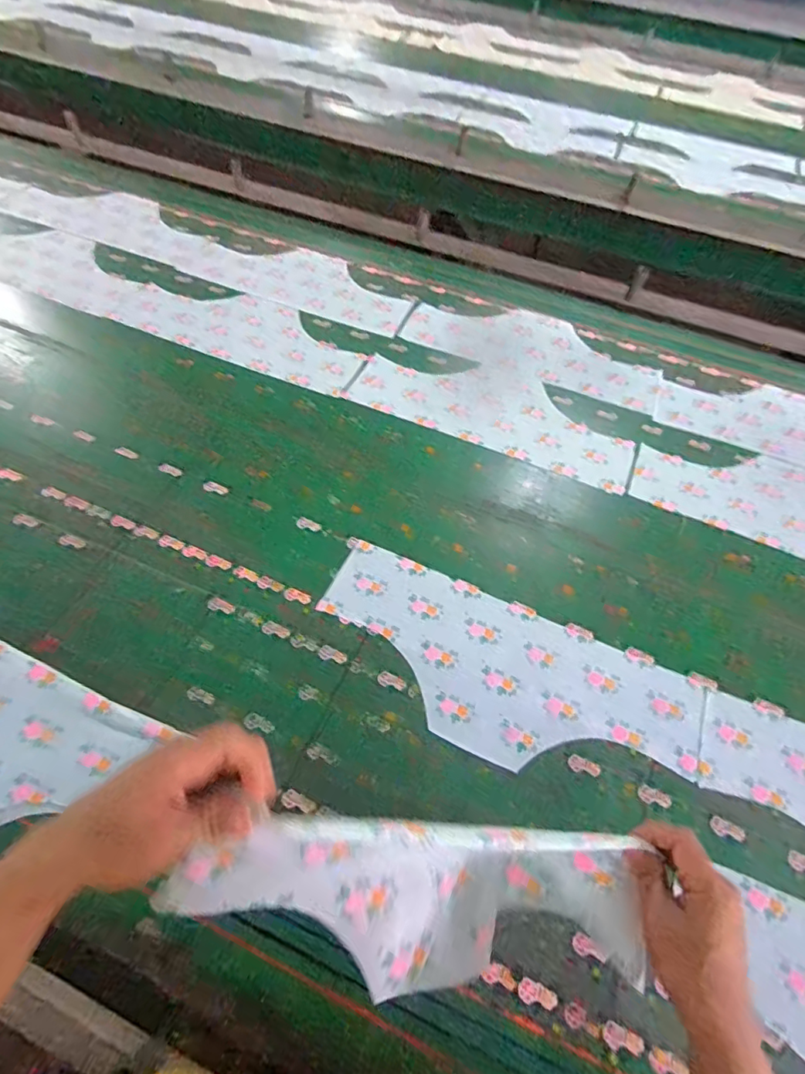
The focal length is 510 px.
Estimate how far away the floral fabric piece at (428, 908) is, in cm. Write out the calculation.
Edges: (152, 898), (641, 924)
Actual size ≈ 34.8 cm
Size in the image = √((641 - 152)² + (924 - 898)²) = 490 px
Depth = focal length × actual size / size in the image = 510 × 34.8 / 490 = 36.2 cm
